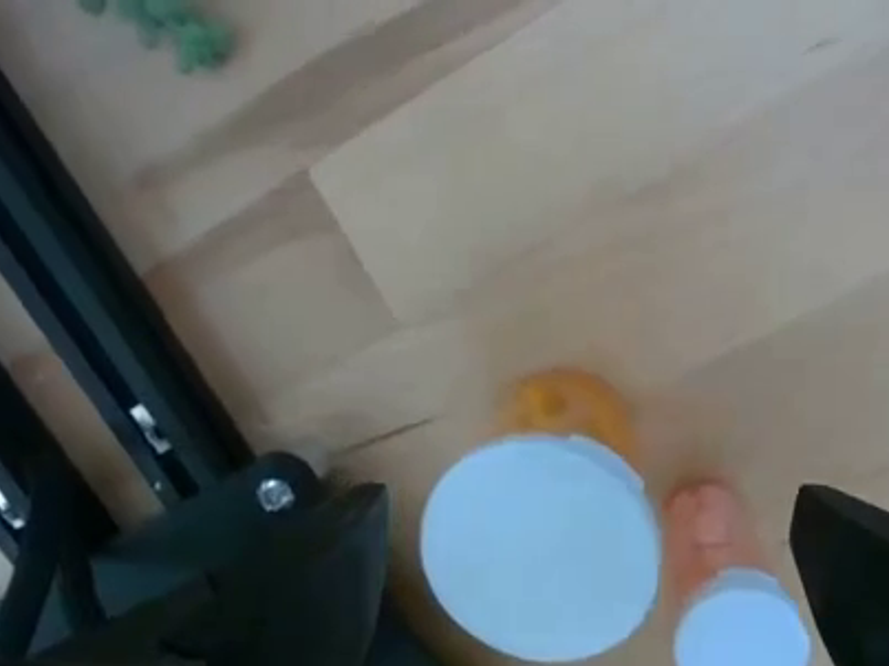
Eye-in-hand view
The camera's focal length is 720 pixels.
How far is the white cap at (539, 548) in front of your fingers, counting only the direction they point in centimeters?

~1.9 cm

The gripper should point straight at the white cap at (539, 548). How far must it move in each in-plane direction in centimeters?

left: 0.7 cm / down: 1.6 cm

